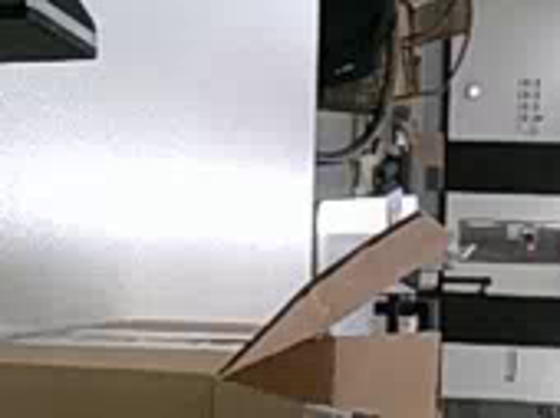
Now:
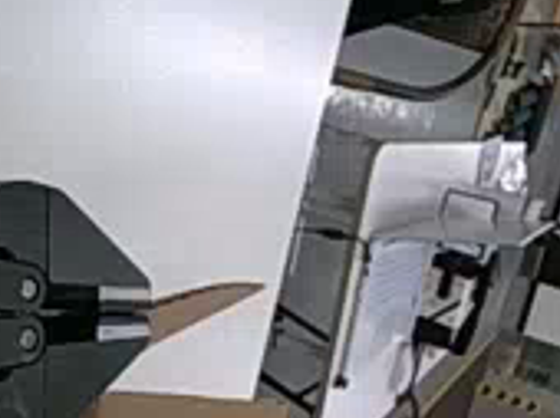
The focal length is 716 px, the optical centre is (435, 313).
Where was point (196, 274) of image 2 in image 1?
[261, 289]
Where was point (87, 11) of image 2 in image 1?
[186, 68]
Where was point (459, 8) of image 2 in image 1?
[350, 76]
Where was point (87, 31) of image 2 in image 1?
[188, 83]
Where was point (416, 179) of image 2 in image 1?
[347, 233]
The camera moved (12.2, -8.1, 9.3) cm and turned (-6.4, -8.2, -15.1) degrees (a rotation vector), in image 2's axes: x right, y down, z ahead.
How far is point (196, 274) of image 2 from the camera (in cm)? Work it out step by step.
In image 1: (261, 289)
Lens distortion: small
Without the rotation = (261, 289) rotated by (6.4, 8.2, 15.1) degrees = (386, 180)
Disparity in x = 386 − 196 = 190 px
Pixels from centre = 386 − 435 = -49 px
Depth = (focal length × move right − pixels from centre × move ahead) / disparity = (716 × 12.2 − (-49) × 9.3) / 190 = (8735.2 − (-455.7)) / 190 = 9190.9 / 190 = 48.4 cm
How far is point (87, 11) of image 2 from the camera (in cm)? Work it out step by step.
In image 1: (186, 68)
Lens distortion: small
Without the rotation = (186, 68) rotated by (6.4, 8.2, 15.1) degrees = (369, -60)
Disparity in x = 369 − 87 = 282 px
Pixels from centre = 369 − 435 = -66 px
Depth = (focal length × move right − pixels from centre × move ahead) / disparity = (716 × 12.2 − (-66) × 9.3) / 282 = (8735.2 − (-613.8)) / 282 = 9349 / 282 = 33.2 cm
